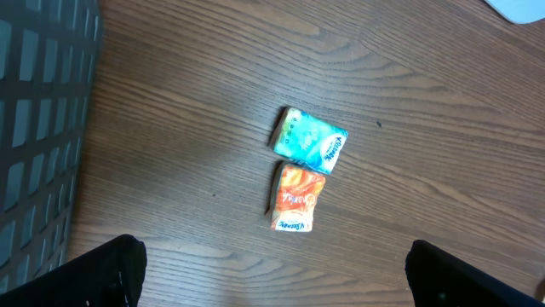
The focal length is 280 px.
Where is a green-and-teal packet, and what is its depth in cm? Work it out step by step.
Position in the image: (309, 140)
Endpoints: (276, 127), (338, 154)
Span in the image = √((338 − 276)² + (154 − 127)²) = 68 px
Physical span ≈ 7.5 cm
Distance = focal length × physical span / span in the image = 280 × 7.5 / 68 = 30.9 cm
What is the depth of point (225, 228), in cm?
33.3
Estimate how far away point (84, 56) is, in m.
0.232
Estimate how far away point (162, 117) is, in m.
0.296
